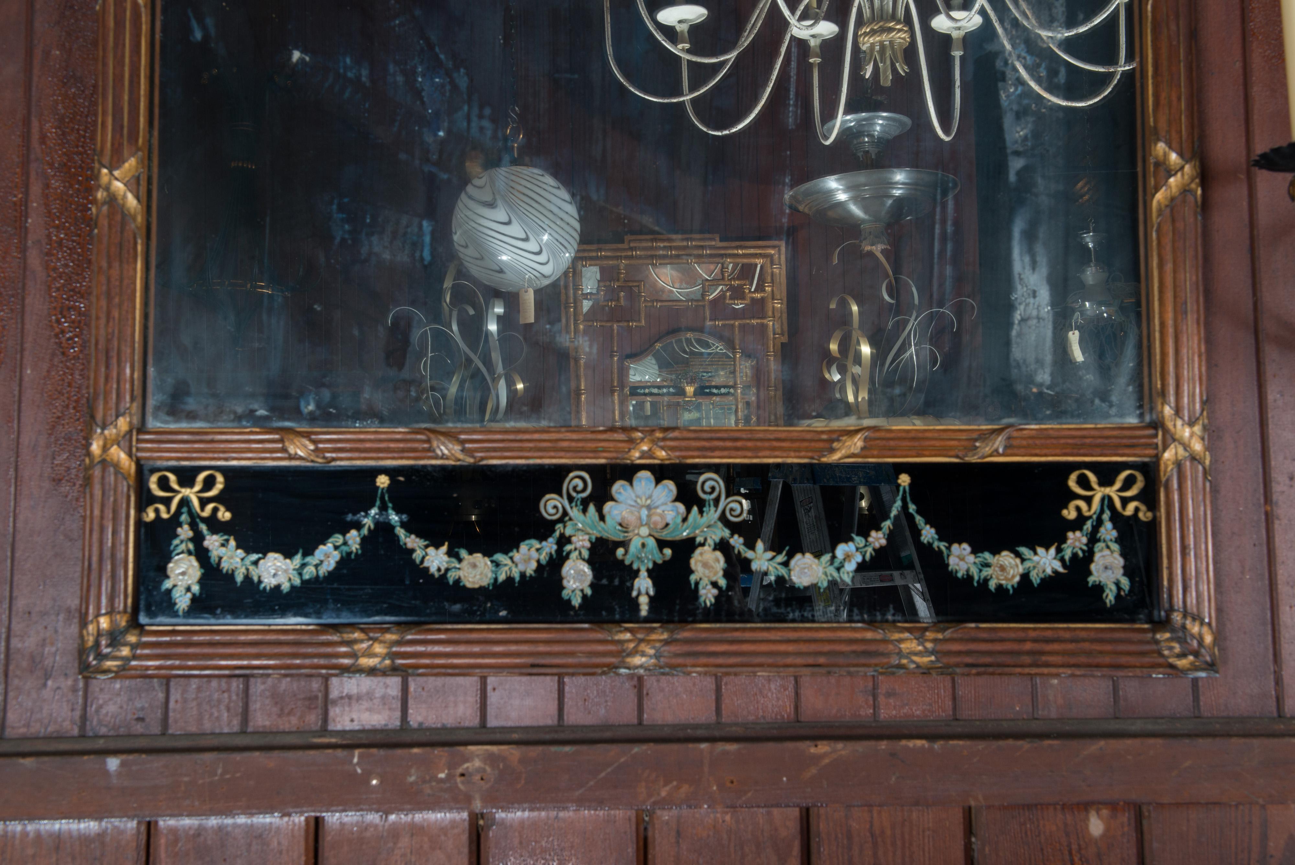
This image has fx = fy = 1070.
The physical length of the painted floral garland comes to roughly 109.5 centimeters.
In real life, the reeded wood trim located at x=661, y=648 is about 119.7 centimeters long.
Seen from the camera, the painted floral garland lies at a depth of 117.3 centimeters.
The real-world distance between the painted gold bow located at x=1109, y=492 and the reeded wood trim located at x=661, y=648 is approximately 51.8 centimeters.
